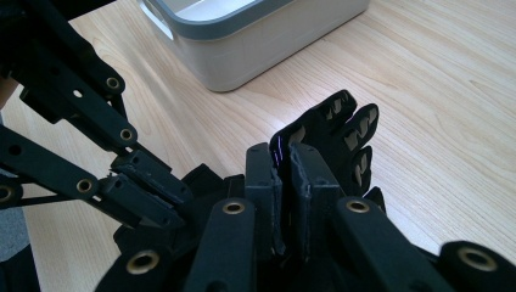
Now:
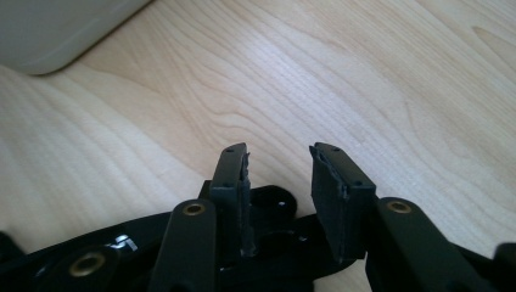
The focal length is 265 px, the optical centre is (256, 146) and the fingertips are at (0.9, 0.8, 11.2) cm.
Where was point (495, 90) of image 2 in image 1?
[488, 111]
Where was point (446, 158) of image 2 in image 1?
[463, 142]
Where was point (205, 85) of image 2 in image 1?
[318, 102]
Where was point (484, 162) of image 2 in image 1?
[487, 145]
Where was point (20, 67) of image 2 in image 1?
[216, 86]
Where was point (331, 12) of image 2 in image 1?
[387, 70]
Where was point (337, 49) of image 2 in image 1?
[393, 88]
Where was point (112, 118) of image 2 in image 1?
[264, 115]
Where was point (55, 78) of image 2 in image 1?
[229, 94]
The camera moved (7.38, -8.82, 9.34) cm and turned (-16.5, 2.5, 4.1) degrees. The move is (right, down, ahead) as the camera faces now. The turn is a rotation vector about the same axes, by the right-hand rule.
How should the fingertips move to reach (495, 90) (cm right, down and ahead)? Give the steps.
Match in image 1: (488, 111)
Lens distortion: small
Corrected for the turn = (488, 111) rotated by (16.5, -2.5, -4.1) degrees = (482, 13)
Shift in y = 13 − 90 = -77 px
Pixels from centre = 13 − 146 = -133 px
Depth = (focal length × move down − pixels from centre × move ahead) ÷ shift = (265 × (-8.82) − (-133) × 9.34) ÷ (-77) = (-2337.3 − (-1242.22)) ÷ (-77) = -1095.08 ÷ (-77) = 14.2 cm
Right of the camera = (x − centre x) × depth ÷ focal length = (495 − 256) × 14.2 ÷ 265 = 12.8 cm
Down from the camera = (y − centre y) × depth ÷ focal length = (90 − 146) × 14.2 ÷ 265 = -3.0 cm
Offset = (right, down, depth) − fingertips = (12.8, -3.0, 14.2) − (0.9, 0.8, 11.2) = (11.9, -3.8, 3.0) cm
If I closed now, would that point be between the fingertips? no
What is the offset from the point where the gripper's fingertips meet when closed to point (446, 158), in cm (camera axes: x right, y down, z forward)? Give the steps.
Match in image 1: (463, 142)
Lens distortion: small
Corrected for the turn = (463, 142) rotated by (16.5, -2.5, -4.1) degrees = (452, 50)
Shift in y = 50 − 158 = -108 px
Pixels from centre = 50 − 146 = -96 px
Depth = (focal length × move down − pixels from centre × move ahead) ÷ shift = (265 × (-8.82) − (-96) × 9.34) ÷ (-108) = (-2337.3 − (-896.64)) ÷ (-108) = -1440.66 ÷ (-108) = 13.3 cm
Right of the camera = (x − centre x) × depth ÷ focal length = (446 − 256) × 13.3 ÷ 265 = 9.5 cm
Down from the camera = (y − centre y) × depth ÷ focal length = (158 − 146) × 13.3 ÷ 265 = 0.6 cm
Offset = (right, down, depth) − fingertips = (9.5, 0.6, 13.3) − (0.9, 0.8, 11.2) = (8.6, -0.2, 2.1) cm
If I closed now, would that point be between the fingertips? no
